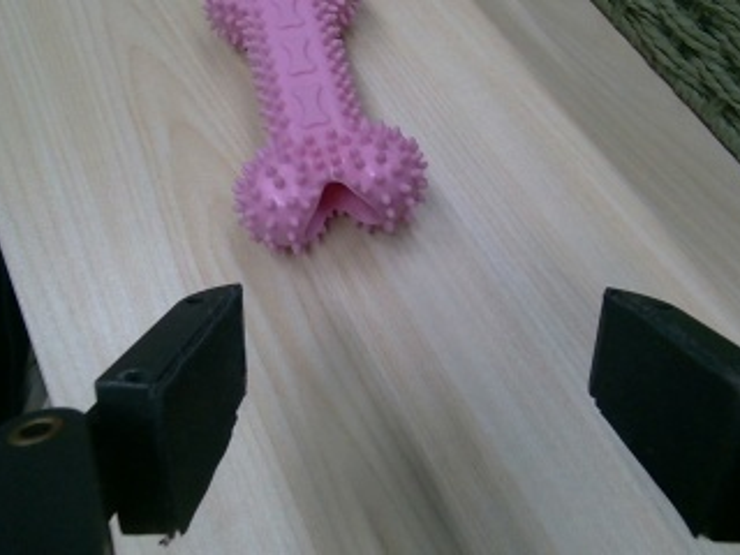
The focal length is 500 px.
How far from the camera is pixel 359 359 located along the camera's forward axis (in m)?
0.15

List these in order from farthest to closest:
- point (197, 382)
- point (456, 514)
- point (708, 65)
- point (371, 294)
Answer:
1. point (708, 65)
2. point (371, 294)
3. point (456, 514)
4. point (197, 382)

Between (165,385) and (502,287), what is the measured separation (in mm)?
119

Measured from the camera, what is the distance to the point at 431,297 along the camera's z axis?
0.523 ft

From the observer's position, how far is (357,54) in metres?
0.20

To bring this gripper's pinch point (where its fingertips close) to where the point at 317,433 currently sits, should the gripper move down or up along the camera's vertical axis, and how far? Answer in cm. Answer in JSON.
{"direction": "down", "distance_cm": 3.8}

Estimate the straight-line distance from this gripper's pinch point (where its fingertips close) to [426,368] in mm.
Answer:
45

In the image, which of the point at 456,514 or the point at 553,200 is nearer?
the point at 456,514

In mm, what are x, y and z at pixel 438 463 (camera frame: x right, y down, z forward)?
(19, 52, 142)

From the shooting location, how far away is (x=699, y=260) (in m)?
0.17

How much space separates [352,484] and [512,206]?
0.336ft

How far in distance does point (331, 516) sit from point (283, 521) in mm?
13

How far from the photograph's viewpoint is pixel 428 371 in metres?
0.15

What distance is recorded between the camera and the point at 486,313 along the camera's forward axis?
158 mm

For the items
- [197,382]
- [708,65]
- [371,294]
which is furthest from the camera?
[708,65]

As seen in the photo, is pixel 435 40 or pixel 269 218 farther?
pixel 435 40

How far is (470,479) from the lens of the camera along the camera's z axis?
140 mm

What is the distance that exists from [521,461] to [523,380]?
0.076 ft

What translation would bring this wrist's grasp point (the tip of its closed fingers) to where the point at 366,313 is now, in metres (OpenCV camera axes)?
(-0.010, 0.005, 0.045)

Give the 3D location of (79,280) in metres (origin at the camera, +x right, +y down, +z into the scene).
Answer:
(-0.093, 0.001, 0.161)

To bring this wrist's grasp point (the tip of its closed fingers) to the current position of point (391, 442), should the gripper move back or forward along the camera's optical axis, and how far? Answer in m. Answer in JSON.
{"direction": "forward", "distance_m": 0.031}

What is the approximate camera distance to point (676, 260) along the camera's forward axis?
0.540ft

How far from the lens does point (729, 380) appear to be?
65 mm

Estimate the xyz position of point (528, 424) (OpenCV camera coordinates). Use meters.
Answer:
(0.046, 0.043, 0.146)

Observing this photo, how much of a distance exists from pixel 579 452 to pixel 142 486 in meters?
0.12

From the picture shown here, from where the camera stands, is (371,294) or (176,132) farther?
(176,132)

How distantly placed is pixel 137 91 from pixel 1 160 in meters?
0.05
